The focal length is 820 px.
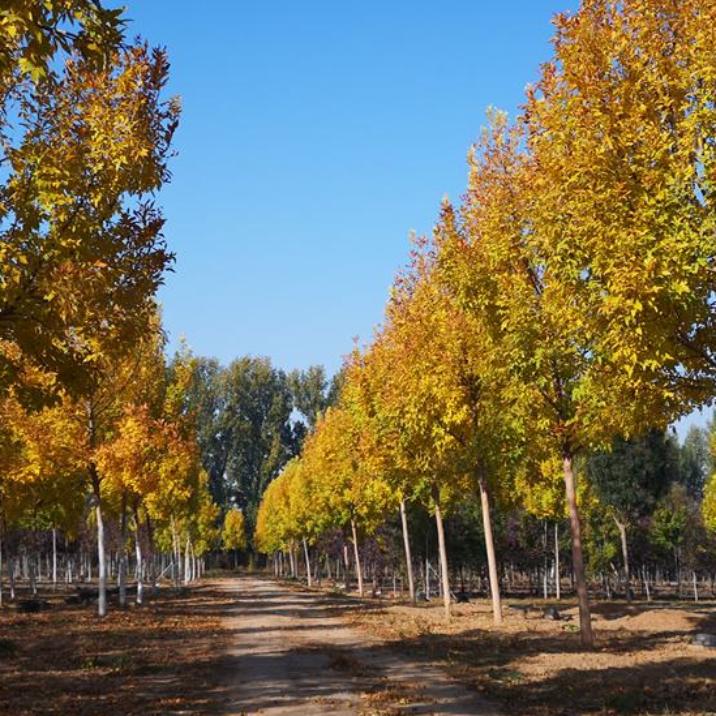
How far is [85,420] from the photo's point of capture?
25.6m

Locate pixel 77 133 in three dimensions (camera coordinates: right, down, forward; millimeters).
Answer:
(-3902, -3124, 11441)

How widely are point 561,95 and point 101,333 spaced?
7.41 metres

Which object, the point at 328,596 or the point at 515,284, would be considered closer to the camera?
the point at 515,284

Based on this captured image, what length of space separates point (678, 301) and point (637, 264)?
73 cm

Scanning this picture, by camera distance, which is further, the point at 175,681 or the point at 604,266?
the point at 175,681

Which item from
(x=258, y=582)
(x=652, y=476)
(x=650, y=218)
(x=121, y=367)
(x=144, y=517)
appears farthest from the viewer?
(x=258, y=582)

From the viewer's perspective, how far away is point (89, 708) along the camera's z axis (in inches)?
430

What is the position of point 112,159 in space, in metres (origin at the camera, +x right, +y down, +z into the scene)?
(-3.60, -2.91, 12.06)

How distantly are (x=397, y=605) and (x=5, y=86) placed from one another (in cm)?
2671

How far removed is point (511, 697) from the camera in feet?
36.5

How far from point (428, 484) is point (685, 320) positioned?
17.5 metres

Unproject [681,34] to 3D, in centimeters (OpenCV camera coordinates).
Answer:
(424, -424, 1067)

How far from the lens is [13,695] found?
12.0m

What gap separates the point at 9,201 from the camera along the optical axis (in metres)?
10.4

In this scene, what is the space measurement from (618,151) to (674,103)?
90 centimetres

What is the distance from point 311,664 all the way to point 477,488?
16709 millimetres

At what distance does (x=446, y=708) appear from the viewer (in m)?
10.4

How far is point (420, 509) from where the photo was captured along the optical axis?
145 feet

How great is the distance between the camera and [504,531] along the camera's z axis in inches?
2067

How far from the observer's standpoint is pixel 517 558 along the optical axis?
2221 inches

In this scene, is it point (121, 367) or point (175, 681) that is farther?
point (121, 367)

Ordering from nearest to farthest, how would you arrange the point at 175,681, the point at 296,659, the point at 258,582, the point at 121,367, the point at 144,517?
1. the point at 175,681
2. the point at 296,659
3. the point at 121,367
4. the point at 144,517
5. the point at 258,582
